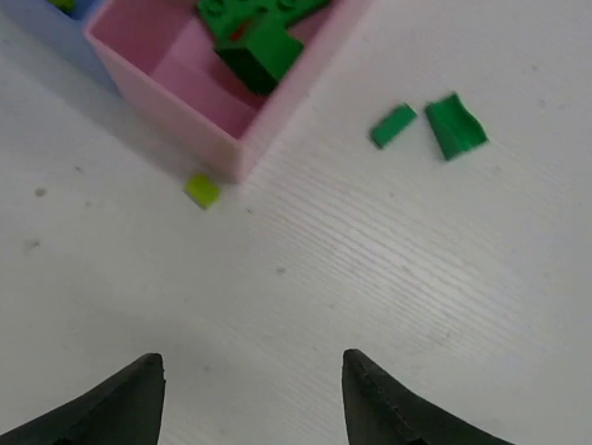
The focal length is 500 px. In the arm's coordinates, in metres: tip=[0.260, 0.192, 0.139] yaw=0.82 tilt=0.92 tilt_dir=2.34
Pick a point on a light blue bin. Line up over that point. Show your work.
Light blue bin: at (27, 6)
Where the gripper would land: (246, 343)
Offset right in the picture ≈ -0.091 m
Offset up in the picture ≈ 0.143 m
Picture right, in the arm's axes = (cos(yaw), sin(yaw)) = (cos(0.82), sin(0.82)) = (0.682, 0.731)
Picture up, in the arm's axes = (-sin(yaw), cos(yaw)) = (-0.731, 0.682)
Move = offset right × picture right + offset up × picture up = -0.091 × (0.682, 0.731) + 0.143 × (-0.731, 0.682) = (-0.167, 0.031) m
New position = tip + move = (0.260, 0.192) + (-0.167, 0.031) = (0.093, 0.223) m
Length of the move = √((-0.167)² + 0.031²) = 0.170 m
Already lined up (within 0.02 m)? 0.170 ≥ 0.02, so no
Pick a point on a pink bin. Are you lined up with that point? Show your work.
Pink bin: at (148, 36)
Where the gripper would land: (246, 343)
Offset right in the picture ≈ -0.045 m
Offset up in the picture ≈ 0.143 m
Picture right, in the arm's axes = (cos(yaw), sin(yaw)) = (cos(0.82), sin(0.82)) = (0.682, 0.731)
Picture up, in the arm's axes = (-sin(yaw), cos(yaw)) = (-0.731, 0.682)
Move = offset right × picture right + offset up × picture up = -0.045 × (0.682, 0.731) + 0.143 × (-0.731, 0.682) = (-0.135, 0.065) m
New position = tip + move = (0.260, 0.192) + (-0.135, 0.065) = (0.125, 0.257) m
Length of the move = √((-0.135)² + 0.065²) = 0.150 m
Lined up (within 0.02 m)? 0.150 ≥ 0.02, so no
